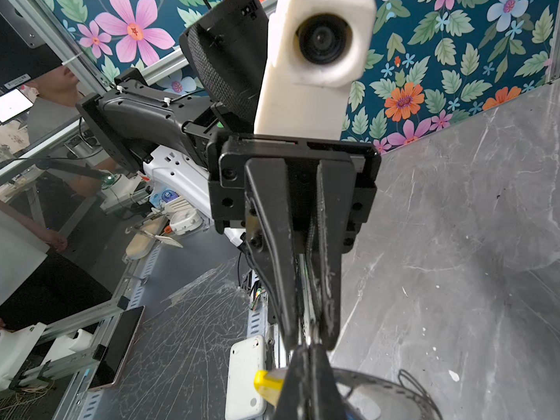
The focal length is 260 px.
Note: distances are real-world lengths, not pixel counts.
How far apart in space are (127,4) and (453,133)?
749mm

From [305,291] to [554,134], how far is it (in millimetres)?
666

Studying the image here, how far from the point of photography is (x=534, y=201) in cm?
40.7

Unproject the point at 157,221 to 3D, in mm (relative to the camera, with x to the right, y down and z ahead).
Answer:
(-385, 34, 902)

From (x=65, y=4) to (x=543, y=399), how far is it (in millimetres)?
950

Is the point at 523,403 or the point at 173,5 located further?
the point at 173,5

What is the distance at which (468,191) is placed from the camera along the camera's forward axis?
482mm

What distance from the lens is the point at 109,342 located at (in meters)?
0.68

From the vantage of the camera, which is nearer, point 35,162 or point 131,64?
point 131,64

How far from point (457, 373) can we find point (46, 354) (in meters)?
0.96

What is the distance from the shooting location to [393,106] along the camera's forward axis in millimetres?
671

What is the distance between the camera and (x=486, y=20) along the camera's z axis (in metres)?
0.55

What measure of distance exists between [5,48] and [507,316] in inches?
41.82

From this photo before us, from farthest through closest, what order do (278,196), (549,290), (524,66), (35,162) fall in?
(35,162)
(524,66)
(549,290)
(278,196)

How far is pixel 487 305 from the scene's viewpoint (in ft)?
1.15

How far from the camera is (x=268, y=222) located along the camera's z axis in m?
0.12

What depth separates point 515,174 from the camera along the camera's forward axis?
0.46 metres

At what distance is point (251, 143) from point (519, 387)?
1.320 ft

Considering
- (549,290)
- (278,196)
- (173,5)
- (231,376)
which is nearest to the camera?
(278,196)

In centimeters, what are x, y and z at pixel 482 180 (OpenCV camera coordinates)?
(40.3, -5.4, 48.2)

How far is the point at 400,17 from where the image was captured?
55.2 centimetres

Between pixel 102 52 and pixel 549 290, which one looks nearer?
pixel 549 290

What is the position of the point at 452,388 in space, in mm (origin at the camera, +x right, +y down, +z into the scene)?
(220, 214, 317)
